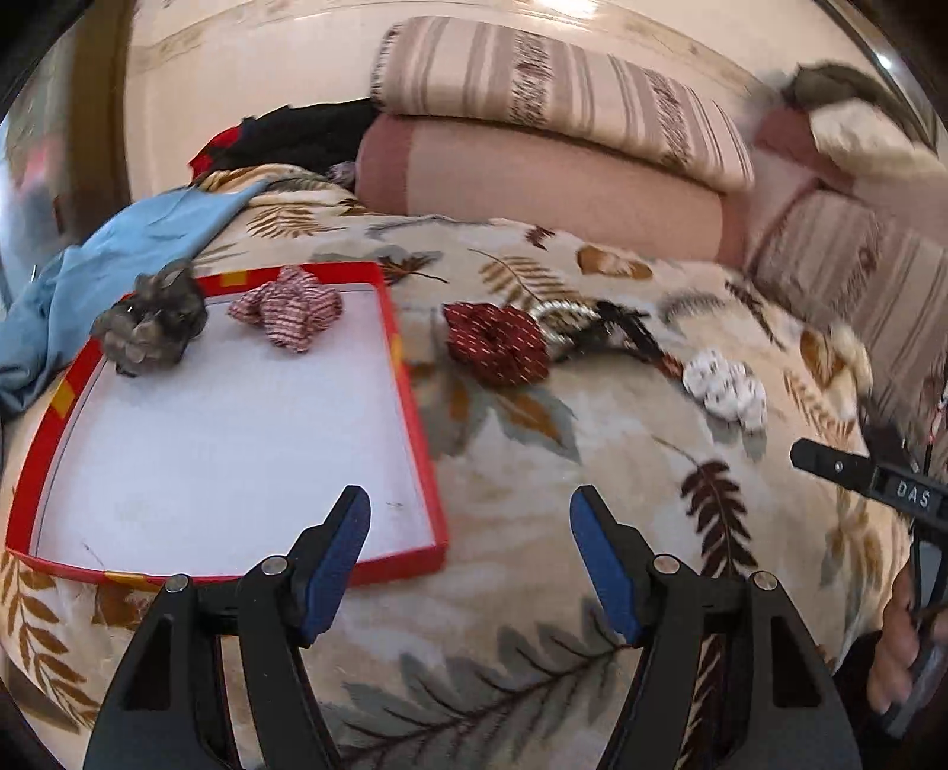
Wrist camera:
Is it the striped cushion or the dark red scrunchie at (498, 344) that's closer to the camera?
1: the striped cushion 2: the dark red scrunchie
2: the dark red scrunchie

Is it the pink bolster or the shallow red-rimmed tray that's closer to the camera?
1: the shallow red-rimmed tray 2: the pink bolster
1: the shallow red-rimmed tray

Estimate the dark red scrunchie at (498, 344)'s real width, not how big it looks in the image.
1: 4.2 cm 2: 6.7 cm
2: 6.7 cm

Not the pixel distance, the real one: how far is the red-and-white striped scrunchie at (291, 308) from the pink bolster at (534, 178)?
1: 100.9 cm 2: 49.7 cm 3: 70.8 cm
2: 49.7 cm

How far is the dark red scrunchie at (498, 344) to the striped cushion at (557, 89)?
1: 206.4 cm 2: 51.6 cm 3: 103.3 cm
2: 51.6 cm

